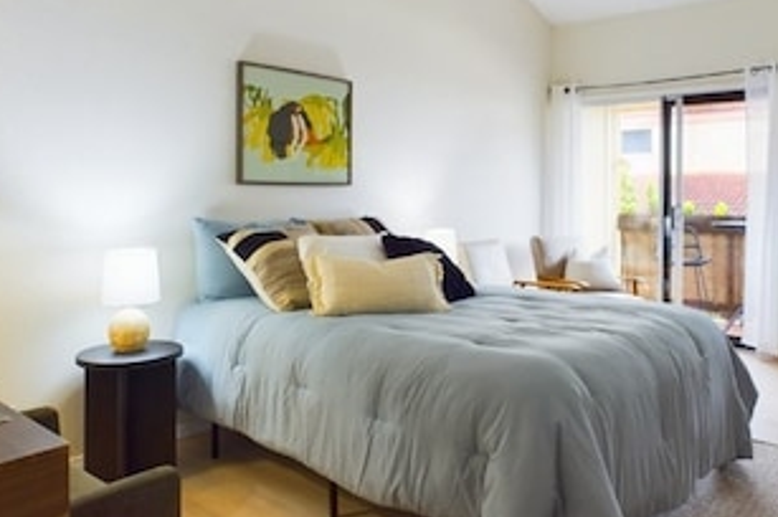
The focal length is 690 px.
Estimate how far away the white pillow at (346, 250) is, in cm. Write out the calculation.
Edges: (298, 255), (381, 239)
Real size ≈ 38.6 cm
Size in the image = sqrt((381 - 298)^2 + (255 - 239)^2) = 85 px
Distance from the camera = focal length * real size / size in the image = 690 * 38.6 / 85 = 313.3 cm
